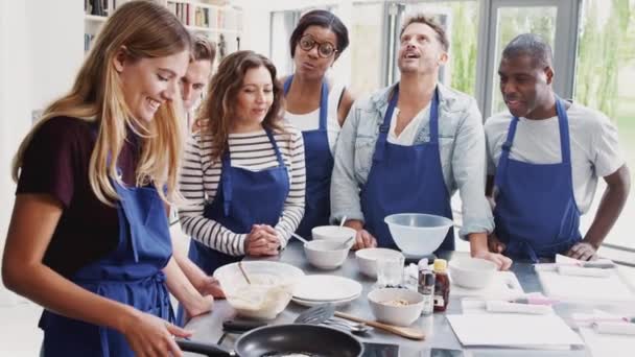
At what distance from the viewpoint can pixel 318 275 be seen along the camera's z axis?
1905mm

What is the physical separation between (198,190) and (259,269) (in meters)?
0.44

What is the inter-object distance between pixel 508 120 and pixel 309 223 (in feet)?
2.65

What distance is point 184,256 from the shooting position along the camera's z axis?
1.86 meters

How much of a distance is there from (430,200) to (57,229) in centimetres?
129

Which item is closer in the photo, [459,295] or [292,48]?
[459,295]

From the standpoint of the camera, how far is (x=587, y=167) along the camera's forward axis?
218cm

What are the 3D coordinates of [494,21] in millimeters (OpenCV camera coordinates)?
(1154, -1024, 4352)

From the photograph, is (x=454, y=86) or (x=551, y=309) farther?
(x=454, y=86)

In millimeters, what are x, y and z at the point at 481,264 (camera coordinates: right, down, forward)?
(467, 244, 1895)

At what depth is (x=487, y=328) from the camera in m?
1.56

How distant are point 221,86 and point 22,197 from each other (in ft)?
3.35

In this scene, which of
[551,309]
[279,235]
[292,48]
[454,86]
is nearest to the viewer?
[551,309]

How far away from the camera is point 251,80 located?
7.22 ft

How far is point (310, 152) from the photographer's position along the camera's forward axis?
2.48m

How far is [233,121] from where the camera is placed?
2240mm

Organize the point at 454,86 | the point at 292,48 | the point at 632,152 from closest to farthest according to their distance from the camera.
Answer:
1. the point at 292,48
2. the point at 632,152
3. the point at 454,86

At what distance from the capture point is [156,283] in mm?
1582

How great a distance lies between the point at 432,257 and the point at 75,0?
302 cm

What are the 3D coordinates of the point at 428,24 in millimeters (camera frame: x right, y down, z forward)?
(400, -554, 2400)

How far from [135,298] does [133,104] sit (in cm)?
43

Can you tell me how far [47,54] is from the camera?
4020 mm
